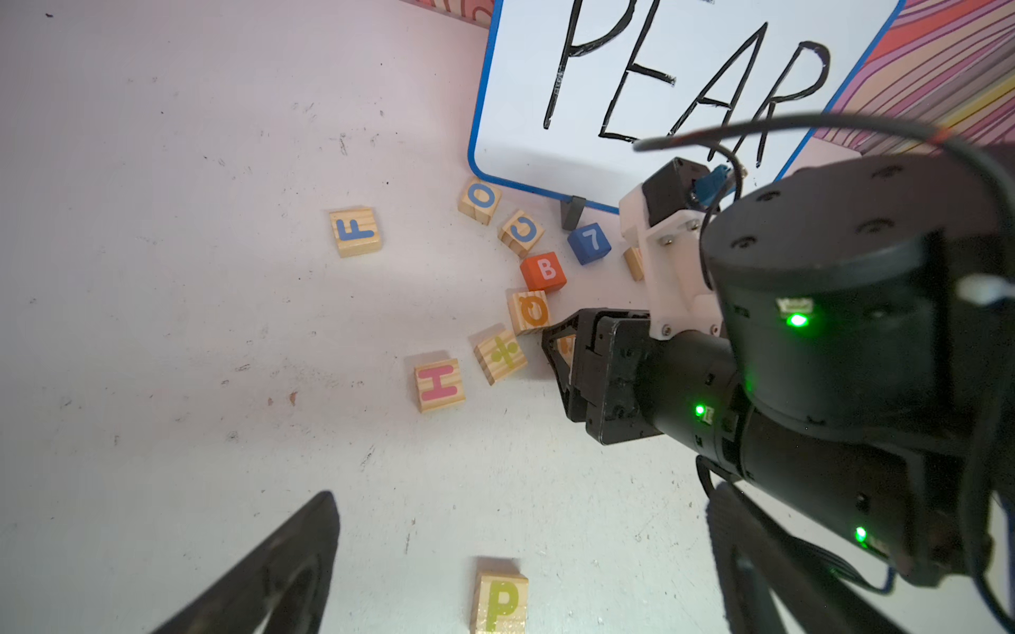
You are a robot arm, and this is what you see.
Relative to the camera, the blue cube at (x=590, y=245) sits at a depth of 0.32 metres.
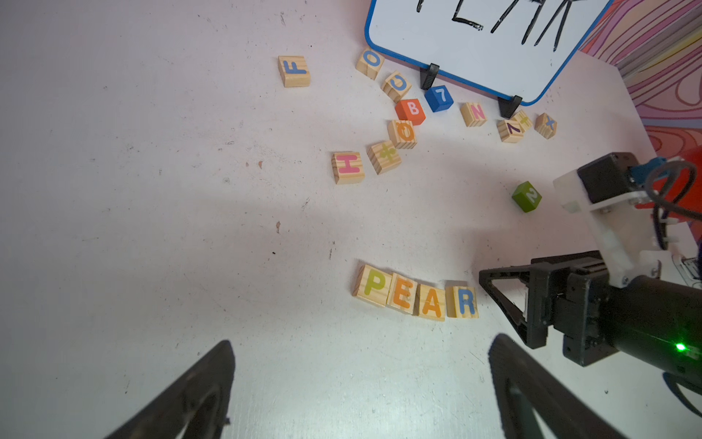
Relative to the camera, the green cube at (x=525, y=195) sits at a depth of 0.34 metres.
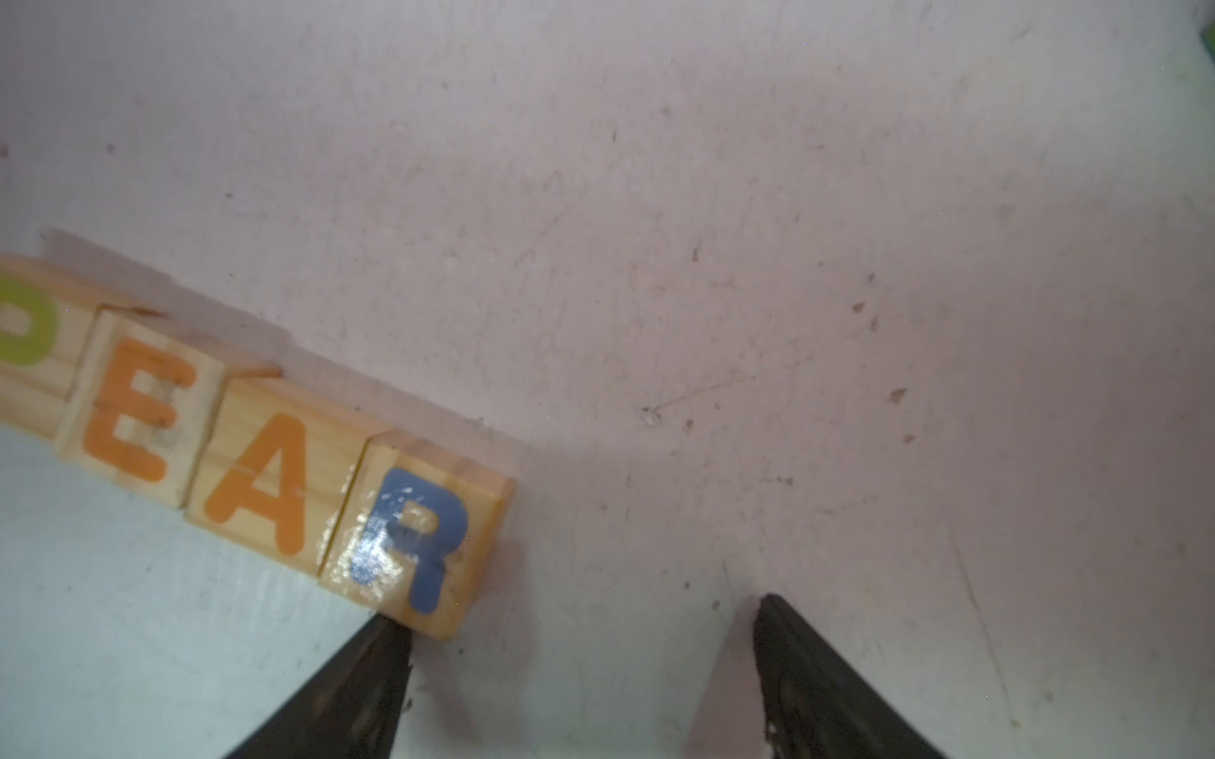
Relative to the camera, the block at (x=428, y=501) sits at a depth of 0.09 metres.
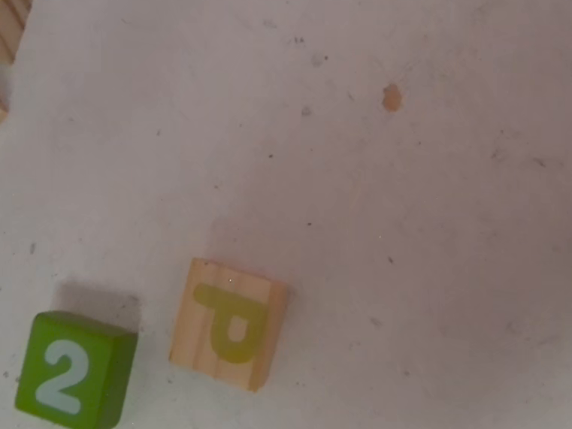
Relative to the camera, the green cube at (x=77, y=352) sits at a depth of 0.16 metres.
